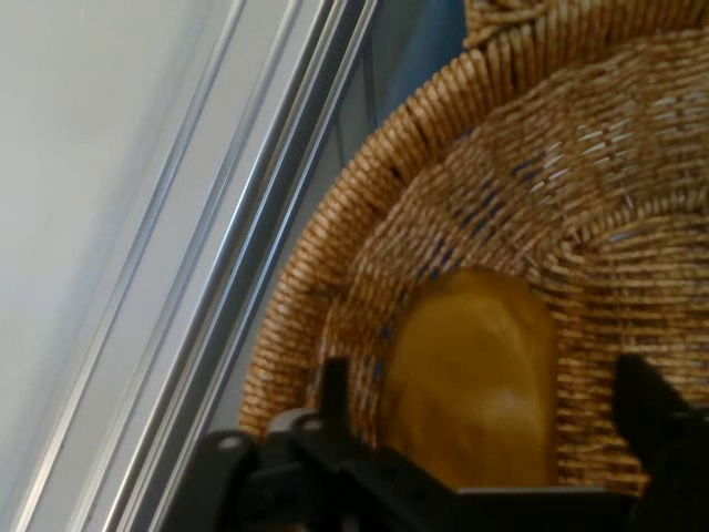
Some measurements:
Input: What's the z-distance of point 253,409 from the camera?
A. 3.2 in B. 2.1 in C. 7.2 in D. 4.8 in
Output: C.
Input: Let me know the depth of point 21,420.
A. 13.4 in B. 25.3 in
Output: A.
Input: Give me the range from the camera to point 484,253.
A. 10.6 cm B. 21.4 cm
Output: B.
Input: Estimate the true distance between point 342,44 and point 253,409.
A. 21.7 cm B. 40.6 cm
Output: A.
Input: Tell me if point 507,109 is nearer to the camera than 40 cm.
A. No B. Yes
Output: B.
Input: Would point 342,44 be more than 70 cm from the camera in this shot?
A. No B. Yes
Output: A.
